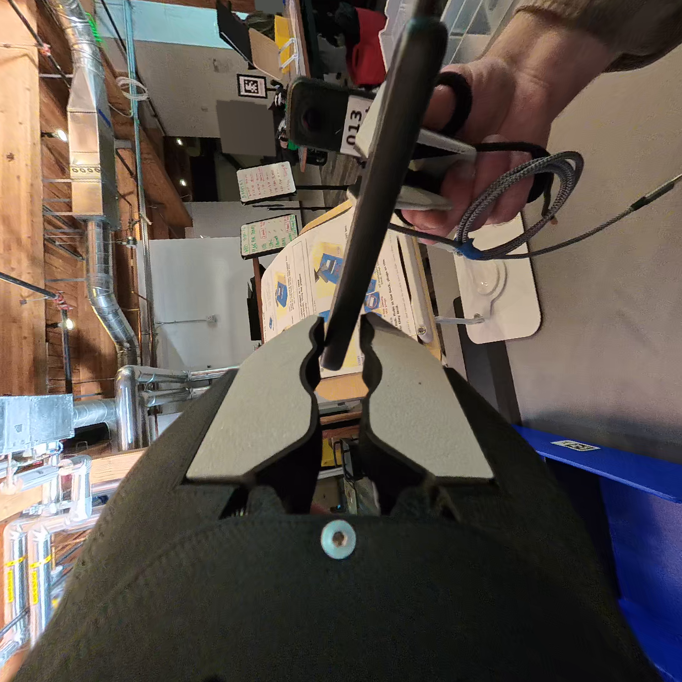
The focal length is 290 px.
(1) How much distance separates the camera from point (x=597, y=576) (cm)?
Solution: 4.8
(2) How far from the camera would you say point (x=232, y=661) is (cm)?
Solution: 3.7
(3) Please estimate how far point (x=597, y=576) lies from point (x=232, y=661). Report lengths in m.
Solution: 0.058
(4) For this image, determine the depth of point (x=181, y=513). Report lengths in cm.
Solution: 5.6
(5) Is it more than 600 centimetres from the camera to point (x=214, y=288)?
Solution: no
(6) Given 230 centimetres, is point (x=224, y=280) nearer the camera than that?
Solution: no
